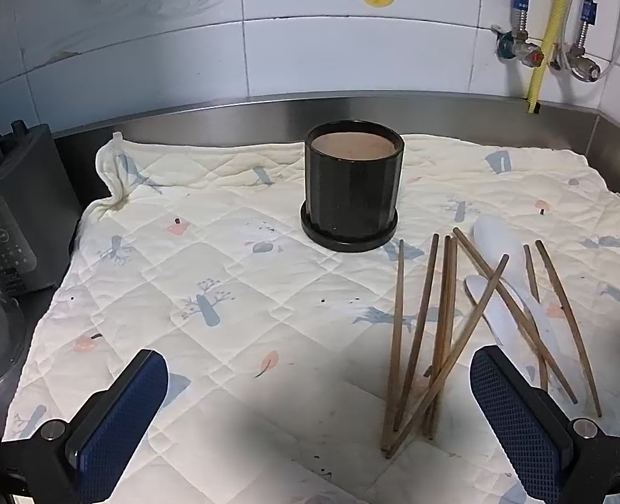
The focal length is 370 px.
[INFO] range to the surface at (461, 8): 0.398 m
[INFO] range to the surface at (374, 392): 0.275 m
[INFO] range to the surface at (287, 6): 0.384 m
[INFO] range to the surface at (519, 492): 0.195 m
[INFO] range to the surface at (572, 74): 0.435 m
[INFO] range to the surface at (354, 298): 0.347 m
